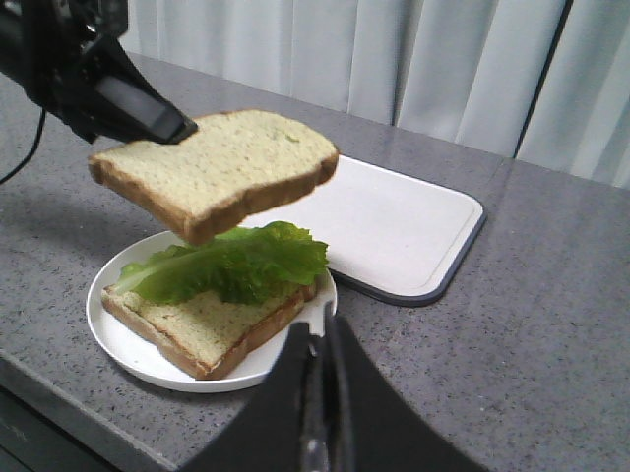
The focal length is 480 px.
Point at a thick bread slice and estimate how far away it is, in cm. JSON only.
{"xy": [250, 161], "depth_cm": 30.8}
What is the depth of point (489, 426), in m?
0.315
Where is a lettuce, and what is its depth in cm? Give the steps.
Pixel: (250, 265)
Edge pixels: (115, 285), (325, 253)
Size in pixels = sqrt((325 - 115)^2 + (285 - 253)^2) = 212 px
True size: about 15.8 cm
Distance from the camera = focal length * true size / size in pixels = 480 * 15.8 / 212 = 35.8 cm
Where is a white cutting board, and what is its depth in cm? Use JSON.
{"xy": [399, 231], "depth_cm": 49.8}
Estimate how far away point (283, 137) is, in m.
0.339
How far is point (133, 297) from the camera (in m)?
0.346
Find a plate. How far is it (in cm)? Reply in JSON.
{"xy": [134, 353], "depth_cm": 33.2}
